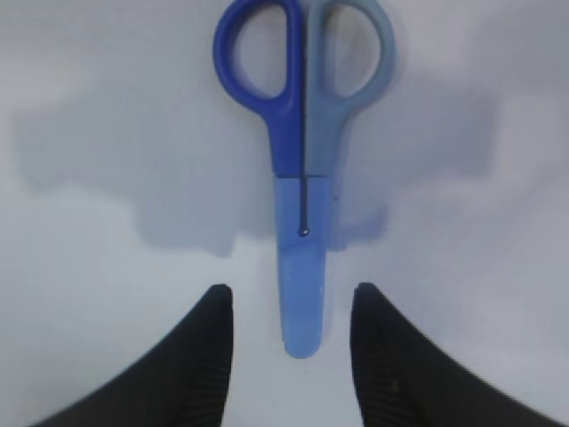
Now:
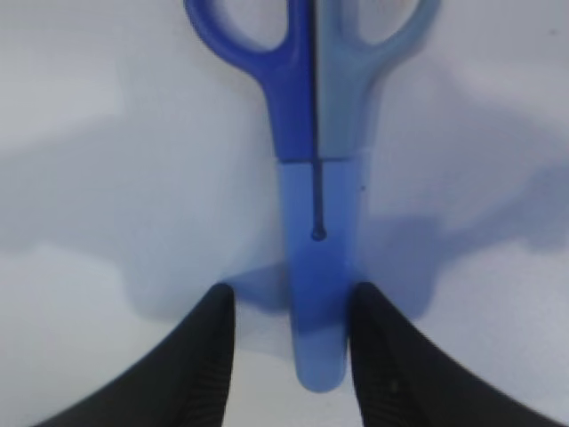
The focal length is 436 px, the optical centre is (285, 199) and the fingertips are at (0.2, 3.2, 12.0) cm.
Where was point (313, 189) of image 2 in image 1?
[300, 196]
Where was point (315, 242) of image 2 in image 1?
[300, 238]
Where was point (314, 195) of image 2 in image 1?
[301, 199]
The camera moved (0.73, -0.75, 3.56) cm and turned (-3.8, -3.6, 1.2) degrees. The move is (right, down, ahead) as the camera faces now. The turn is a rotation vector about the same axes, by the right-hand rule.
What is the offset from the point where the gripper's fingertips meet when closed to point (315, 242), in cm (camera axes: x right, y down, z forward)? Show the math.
Match in image 1: (300, 238)
Lens distortion: small
With the camera's turn undone = (300, 238) rotated by (3.8, 3.6, -1.2) degrees = (328, 208)
Parallax in y = 208 - 242 = -34 px
Pixels from centre = 208 - 199 = 9 px
Depth = (focal length * move down - pixels from centre * move ahead) / parallax = (436 * (-0.75) - 9 * 3.56) / (-34) = (-327 - 32.04) / (-34) = -359.04 / (-34) = 10.6 cm
Right of the camera = (x - centre x) * depth / focal length = (315 - 285) * 10.6 / 436 = 0.7 cm
Down from the camera = (y - centre y) * depth / focal length = (242 - 199) * 10.6 / 436 = 1.0 cm
From the fingertips = (right, down, depth) - fingertips = (0.7, 1.0, 10.6) - (0.2, 3.2, 12.0) = (0.5, -2.2, -1.4) cm
Between the fingers? no
